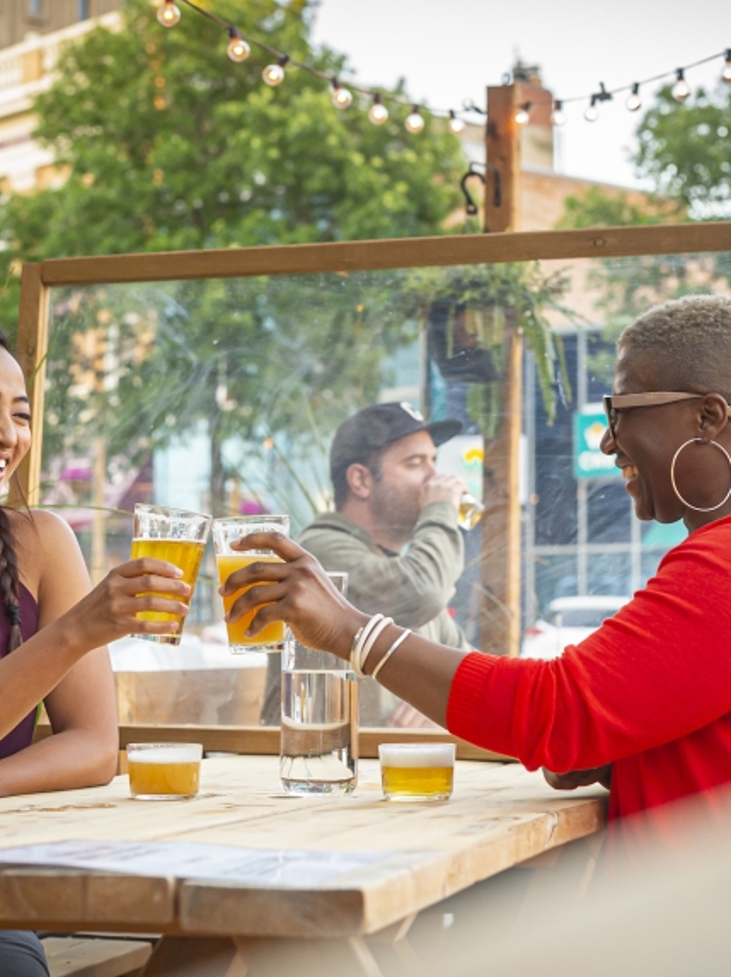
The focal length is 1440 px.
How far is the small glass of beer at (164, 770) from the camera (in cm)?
240.4
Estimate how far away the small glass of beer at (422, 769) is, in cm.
233.8
